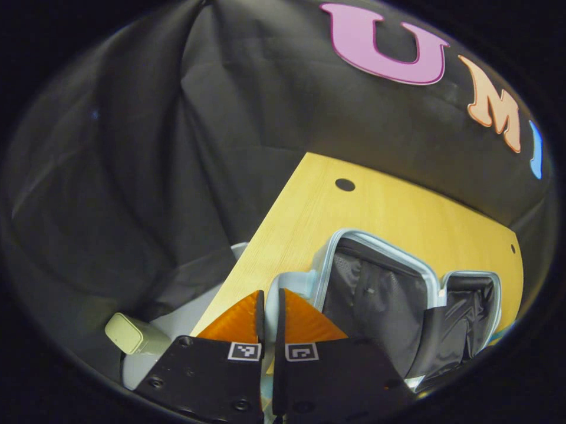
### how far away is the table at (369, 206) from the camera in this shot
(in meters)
Around 0.402 m

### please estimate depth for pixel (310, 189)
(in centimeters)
Around 42.4 cm

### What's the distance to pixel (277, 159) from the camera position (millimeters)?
Around 572 mm

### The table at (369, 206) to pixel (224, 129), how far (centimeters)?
Around 47.4 cm

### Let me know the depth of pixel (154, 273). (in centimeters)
Around 52.8 cm

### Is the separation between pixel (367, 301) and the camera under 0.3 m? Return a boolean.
True

